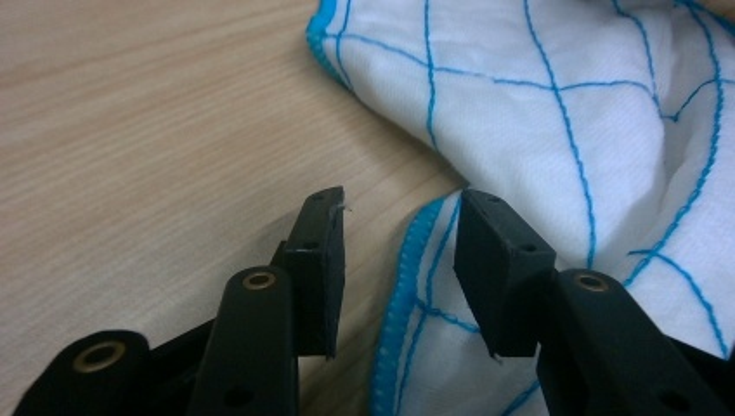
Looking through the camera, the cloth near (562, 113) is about 135 millimetres away.
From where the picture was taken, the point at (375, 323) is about 105 millimetres away.
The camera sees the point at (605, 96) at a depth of 139 millimetres.
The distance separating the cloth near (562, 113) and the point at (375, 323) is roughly 100 millimetres.
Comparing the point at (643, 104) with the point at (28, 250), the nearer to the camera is the point at (28, 250).
